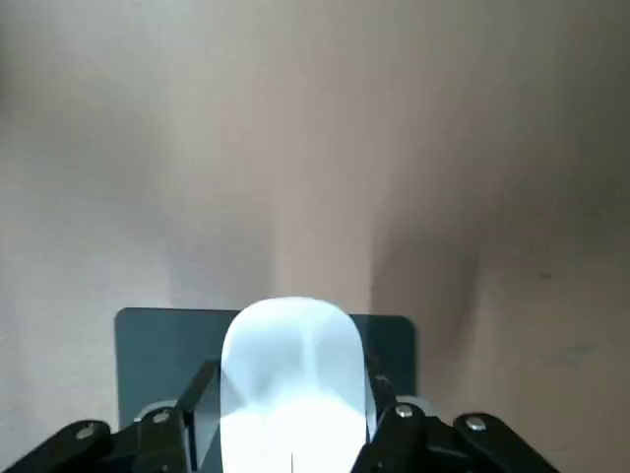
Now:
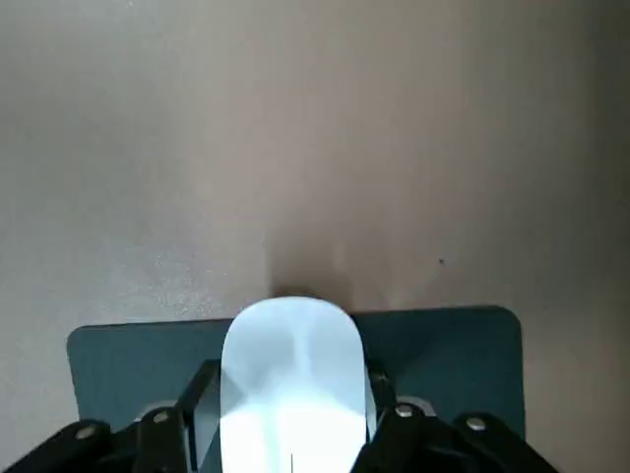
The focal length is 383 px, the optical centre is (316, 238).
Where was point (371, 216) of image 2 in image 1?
[311, 255]
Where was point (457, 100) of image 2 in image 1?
[369, 188]
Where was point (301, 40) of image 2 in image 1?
[276, 141]
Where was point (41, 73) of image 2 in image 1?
[109, 143]
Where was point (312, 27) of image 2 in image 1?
[284, 134]
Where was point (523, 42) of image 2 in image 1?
[410, 158]
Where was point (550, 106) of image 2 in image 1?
[425, 198]
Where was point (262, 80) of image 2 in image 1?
[249, 163]
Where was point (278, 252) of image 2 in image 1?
[249, 273]
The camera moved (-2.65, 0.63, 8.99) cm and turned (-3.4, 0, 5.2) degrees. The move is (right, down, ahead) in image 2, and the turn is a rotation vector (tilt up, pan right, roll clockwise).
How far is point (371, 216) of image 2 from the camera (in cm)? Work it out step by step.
Match in image 1: (311, 255)
Lens distortion: small
Corrected for the turn = (311, 255) rotated by (3.4, 0, -5.2) degrees = (312, 233)
Parallax in x = 312 - 371 = -59 px
Pixels from centre = 312 - 316 = -4 px
Depth = (focal length × move right - pixels from centre × move ahead) / parallax = (383 × (-2.65) - (-4) × 8.99) / (-59) = (-1014.95 - (-35.96)) / (-59) = -978.99 / (-59) = 16.6 cm
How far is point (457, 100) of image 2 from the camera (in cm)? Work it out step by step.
Match in image 1: (369, 188)
Lens distortion: small
Corrected for the turn = (369, 188) rotated by (3.4, 0, -5.2) degrees = (364, 160)
Parallax in x = 364 - 457 = -93 px
Pixels from centre = 364 - 316 = 48 px
Depth = (focal length × move right - pixels from centre × move ahead) / parallax = (383 × (-2.65) - 48 × 8.99) / (-93) = (-1014.95 - 431.52) / (-93) = -1446.47 / (-93) = 15.6 cm
